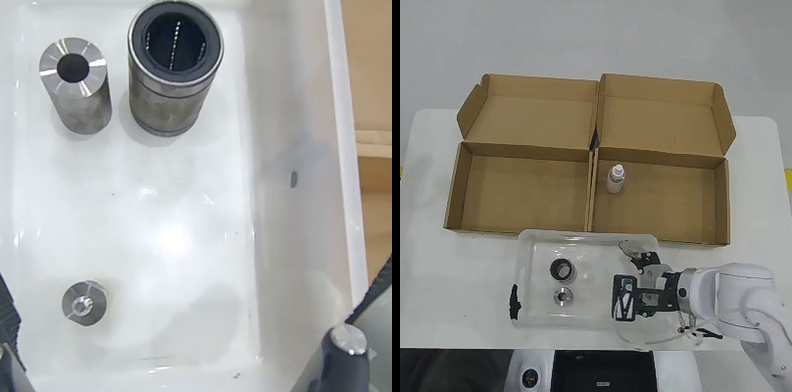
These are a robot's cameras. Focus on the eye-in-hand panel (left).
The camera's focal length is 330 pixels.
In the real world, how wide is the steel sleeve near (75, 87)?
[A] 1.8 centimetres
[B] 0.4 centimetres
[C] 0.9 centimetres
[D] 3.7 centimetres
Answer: D
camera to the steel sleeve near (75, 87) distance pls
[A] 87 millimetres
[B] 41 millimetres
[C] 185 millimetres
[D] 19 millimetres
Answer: C
